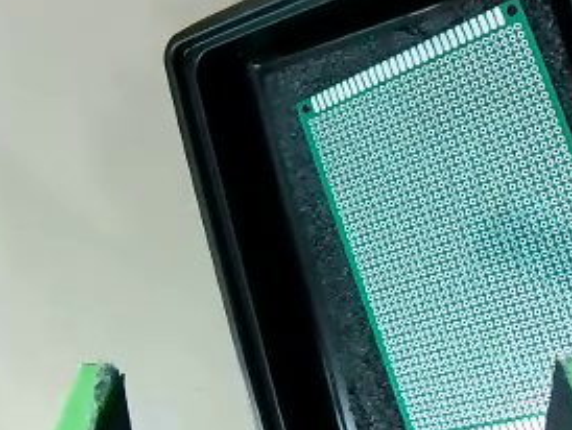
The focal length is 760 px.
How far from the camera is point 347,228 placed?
0.233 metres

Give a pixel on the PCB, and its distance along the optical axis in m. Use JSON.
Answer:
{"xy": [472, 224], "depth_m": 0.210}

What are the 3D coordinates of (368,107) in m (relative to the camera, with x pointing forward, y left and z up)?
(0.222, -0.025, 0.032)

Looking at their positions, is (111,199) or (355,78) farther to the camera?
(111,199)

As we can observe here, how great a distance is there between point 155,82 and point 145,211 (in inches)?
2.09

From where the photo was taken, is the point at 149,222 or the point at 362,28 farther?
the point at 149,222

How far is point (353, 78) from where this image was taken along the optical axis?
22.4cm

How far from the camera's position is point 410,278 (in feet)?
0.736

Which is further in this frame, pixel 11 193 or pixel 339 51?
pixel 11 193

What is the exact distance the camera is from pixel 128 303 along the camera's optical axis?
1.046 ft

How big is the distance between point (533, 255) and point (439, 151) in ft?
0.132

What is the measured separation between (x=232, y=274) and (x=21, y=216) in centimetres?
15.9

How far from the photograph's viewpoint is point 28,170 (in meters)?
0.344

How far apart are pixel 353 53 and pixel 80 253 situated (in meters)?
0.169

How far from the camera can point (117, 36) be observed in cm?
29.8

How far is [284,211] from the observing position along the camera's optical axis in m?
0.252

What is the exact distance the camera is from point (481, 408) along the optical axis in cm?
21.8

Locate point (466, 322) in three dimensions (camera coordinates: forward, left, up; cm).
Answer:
(21.6, -5.3, -3.2)

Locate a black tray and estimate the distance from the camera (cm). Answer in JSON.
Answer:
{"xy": [232, 255], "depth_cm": 24.2}
